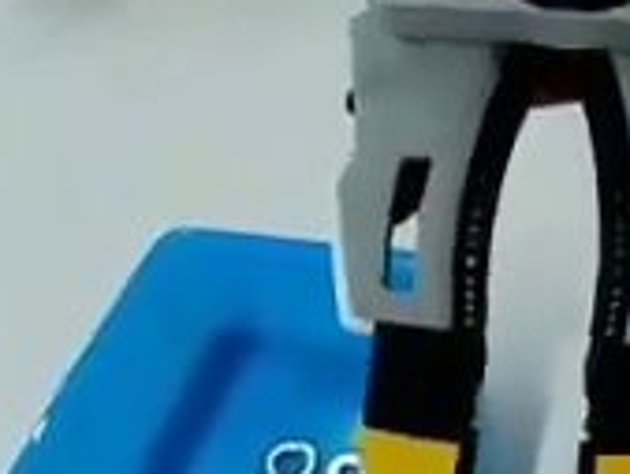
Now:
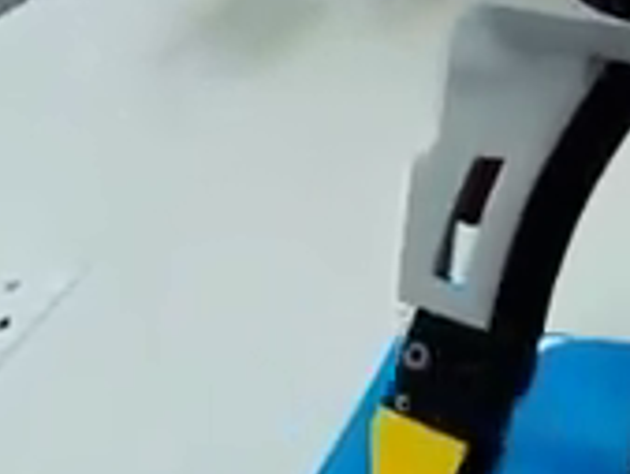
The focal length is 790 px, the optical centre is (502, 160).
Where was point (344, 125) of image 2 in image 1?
[167, 65]
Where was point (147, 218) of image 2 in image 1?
out of view
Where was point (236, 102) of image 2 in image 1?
[77, 51]
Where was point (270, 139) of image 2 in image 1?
[102, 84]
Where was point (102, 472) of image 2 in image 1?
out of view
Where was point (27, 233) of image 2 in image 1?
out of view
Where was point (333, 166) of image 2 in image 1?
[153, 104]
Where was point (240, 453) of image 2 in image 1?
[53, 364]
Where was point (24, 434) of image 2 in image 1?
out of view
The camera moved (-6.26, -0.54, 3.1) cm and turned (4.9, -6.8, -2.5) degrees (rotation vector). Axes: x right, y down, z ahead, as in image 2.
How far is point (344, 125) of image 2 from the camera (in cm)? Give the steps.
Same point in image 1: (167, 65)
Lens distortion: too large to triangulate
Depth ~ 48.6 cm
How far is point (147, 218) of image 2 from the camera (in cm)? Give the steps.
Same point in image 1: out of view, so can't triangulate
Depth ~ 42.8 cm
